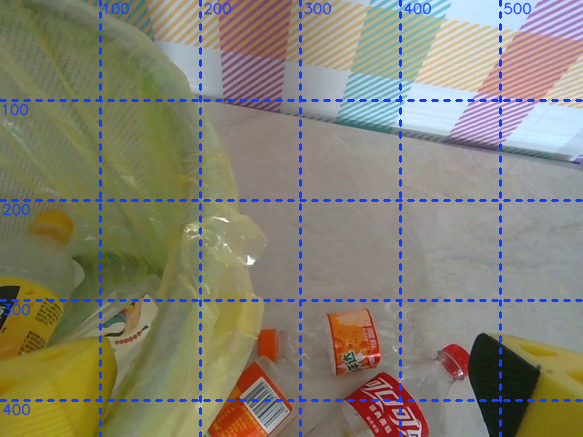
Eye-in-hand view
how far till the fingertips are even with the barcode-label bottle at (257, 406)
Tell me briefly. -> Something like 120 mm.
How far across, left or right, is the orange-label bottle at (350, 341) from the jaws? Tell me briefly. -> Close to 56 mm right.
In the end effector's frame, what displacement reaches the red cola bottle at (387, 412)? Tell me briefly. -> 80 mm right, 199 mm down and 125 mm forward, relative to the hand.
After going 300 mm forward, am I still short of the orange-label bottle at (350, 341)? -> no
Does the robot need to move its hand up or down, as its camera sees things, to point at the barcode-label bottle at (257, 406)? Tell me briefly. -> Down.
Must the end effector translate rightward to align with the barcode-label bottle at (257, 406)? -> no
